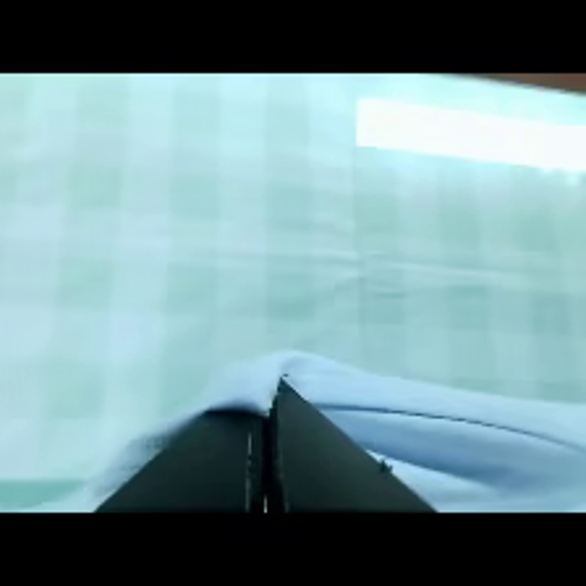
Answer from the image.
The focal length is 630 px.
- distance from camera to the surface at (x=466, y=310): 52 cm.
- distance from camera to the surface at (x=294, y=252): 50 cm.
- distance from camera to the surface at (x=419, y=296): 52 cm.
- distance from camera to the surface at (x=116, y=406): 43 cm.
- distance from camera to the surface at (x=493, y=192): 56 cm.
